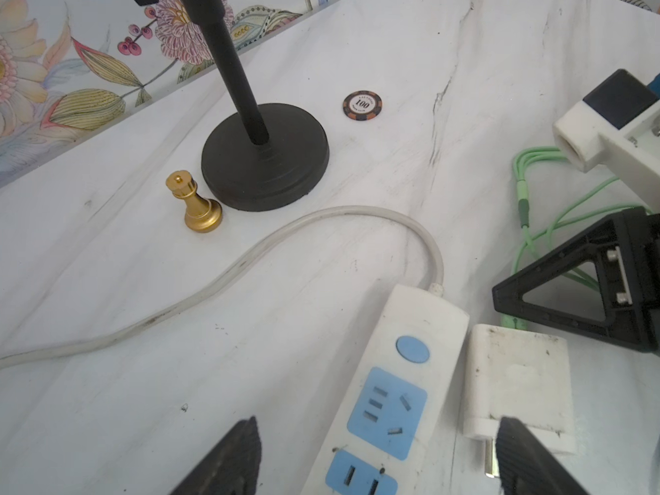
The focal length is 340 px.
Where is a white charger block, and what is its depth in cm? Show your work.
Pixel: (518, 363)
Endpoints: (465, 380), (571, 395)
Apparent span = sqrt((571 - 465)**2 + (395 - 380)**2) = 107 px
True span ~ 5.7 cm
Distance from the camera = focal length * true span / apparent span = 340 * 5.7 / 107 = 18.1 cm
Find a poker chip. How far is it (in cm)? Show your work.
Pixel: (362, 104)
Endpoints: (342, 105), (382, 105)
Apparent span = 382 - 342 = 40 px
True span ~ 4.1 cm
Distance from the camera = focal length * true span / apparent span = 340 * 4.1 / 40 = 34.8 cm
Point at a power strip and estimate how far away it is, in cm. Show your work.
Pixel: (359, 486)
Endpoints: (335, 415), (424, 454)
Apparent span = sqrt((424 - 335)**2 + (454 - 415)**2) = 97 px
True span ~ 4.9 cm
Distance from the camera = focal length * true span / apparent span = 340 * 4.9 / 97 = 17.2 cm
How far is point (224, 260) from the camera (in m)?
0.258
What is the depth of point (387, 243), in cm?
26.2
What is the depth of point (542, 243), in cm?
25.6
